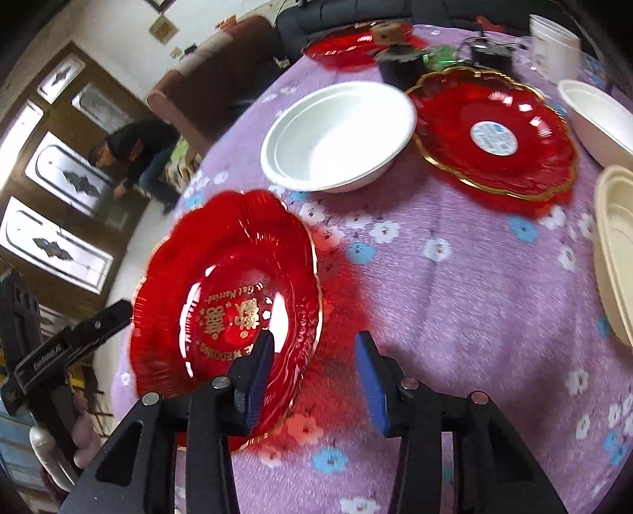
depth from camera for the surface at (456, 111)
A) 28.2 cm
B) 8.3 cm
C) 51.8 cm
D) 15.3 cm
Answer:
D) 15.3 cm
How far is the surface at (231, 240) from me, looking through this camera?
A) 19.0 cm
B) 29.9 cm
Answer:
A) 19.0 cm
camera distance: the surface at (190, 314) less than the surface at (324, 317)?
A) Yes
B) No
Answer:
B) No
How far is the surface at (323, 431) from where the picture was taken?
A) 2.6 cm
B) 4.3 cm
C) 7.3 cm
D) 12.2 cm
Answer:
D) 12.2 cm
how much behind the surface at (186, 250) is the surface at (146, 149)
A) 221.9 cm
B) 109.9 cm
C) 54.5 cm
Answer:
B) 109.9 cm
